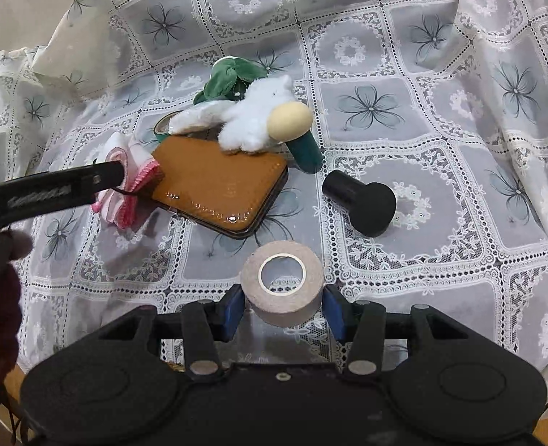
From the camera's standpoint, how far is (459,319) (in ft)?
0.457

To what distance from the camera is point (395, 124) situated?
0.242 metres

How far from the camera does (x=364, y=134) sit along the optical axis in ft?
0.799

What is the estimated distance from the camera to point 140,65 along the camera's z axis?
0.355 metres

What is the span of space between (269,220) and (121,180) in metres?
0.115

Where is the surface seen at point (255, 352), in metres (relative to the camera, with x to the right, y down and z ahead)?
(-0.012, 0.079, 0.153)

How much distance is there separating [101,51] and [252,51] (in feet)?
0.865

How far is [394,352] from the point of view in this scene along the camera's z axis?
0.128 meters

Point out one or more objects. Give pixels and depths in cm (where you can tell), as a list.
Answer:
- lace-covered table [441,210]
- beige tape roll [283,290]
- brown case [220,188]: 21.1 cm

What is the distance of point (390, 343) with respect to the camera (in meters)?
0.132

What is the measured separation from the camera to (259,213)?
201mm

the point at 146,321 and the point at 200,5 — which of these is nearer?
the point at 146,321

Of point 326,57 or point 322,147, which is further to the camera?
point 326,57

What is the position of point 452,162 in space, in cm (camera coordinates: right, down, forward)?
(15.8, -5.5, 19.8)

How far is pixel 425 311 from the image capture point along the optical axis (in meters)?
0.080

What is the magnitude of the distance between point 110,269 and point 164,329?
16.6 cm

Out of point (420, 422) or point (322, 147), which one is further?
point (322, 147)

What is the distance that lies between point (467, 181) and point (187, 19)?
390 mm
